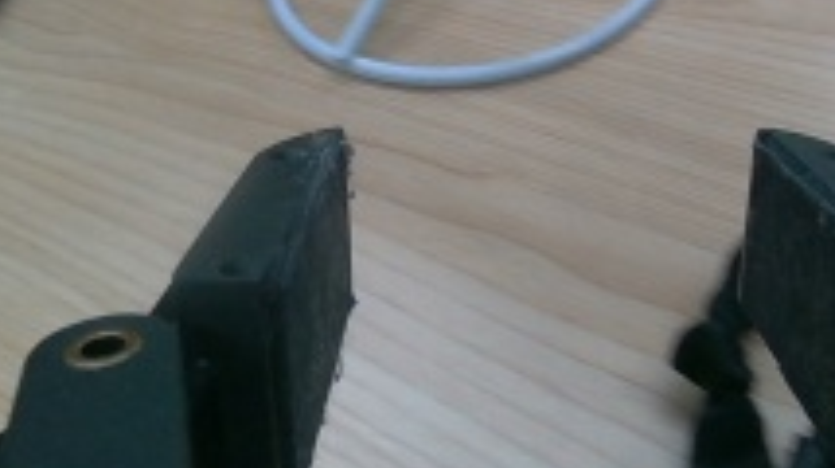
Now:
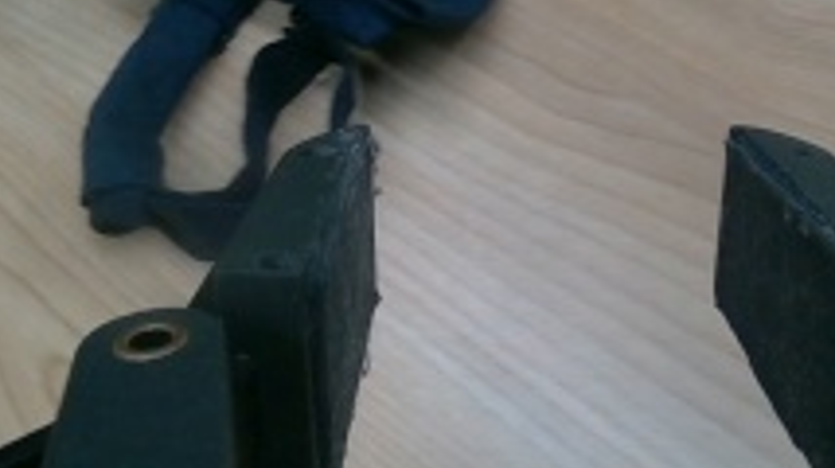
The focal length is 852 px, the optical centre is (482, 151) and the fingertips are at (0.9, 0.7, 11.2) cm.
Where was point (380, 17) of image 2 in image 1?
out of view
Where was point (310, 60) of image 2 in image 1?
out of view
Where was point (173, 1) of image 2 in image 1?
out of view
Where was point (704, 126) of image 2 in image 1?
[134, 43]
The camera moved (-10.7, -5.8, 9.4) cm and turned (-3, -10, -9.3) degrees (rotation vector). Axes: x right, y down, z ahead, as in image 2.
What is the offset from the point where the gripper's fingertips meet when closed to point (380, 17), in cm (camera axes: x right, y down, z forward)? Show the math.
Match in image 1: out of view, so can't triangulate
Estimated depth ≈ 20.7 cm
Right of the camera = (x − centre x) × depth / focal length = (380 − 482) × 20.7 / 852 = -2.5 cm
Down from the camera = (y − centre y) × depth / focal length = (17 − 151) × 20.7 / 852 = -3.3 cm
From the fingertips = (right, down, depth) − fingertips = (-2.5, -3.3, 20.7) − (0.9, 0.7, 11.2) = (-3.4, -4.0, 9.5) cm
Between the fingers? no
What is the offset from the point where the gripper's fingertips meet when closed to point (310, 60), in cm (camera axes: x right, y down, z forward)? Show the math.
Match in image 1: out of view, so can't triangulate
Estimated depth ≈ 21.5 cm
Right of the camera = (x − centre x) × depth / focal length = (310 − 482) × 21.5 / 852 = -4.3 cm
Down from the camera = (y − centre y) × depth / focal length = (60 − 151) × 21.5 / 852 = -2.3 cm
From the fingertips = (right, down, depth) − fingertips = (-4.3, -2.3, 21.5) − (0.9, 0.7, 11.2) = (-5.2, -3.0, 10.3) cm
Between the fingers? no
